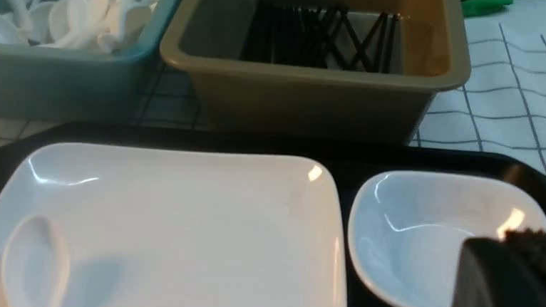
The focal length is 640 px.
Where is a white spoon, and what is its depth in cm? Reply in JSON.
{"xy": [35, 253], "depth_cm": 44.0}
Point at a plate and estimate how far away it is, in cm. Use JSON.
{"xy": [204, 231], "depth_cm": 45.5}
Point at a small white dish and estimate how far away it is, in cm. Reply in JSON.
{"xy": [419, 210], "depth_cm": 45.9}
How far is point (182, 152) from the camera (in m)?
0.499
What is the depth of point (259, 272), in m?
0.427
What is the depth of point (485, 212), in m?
0.452
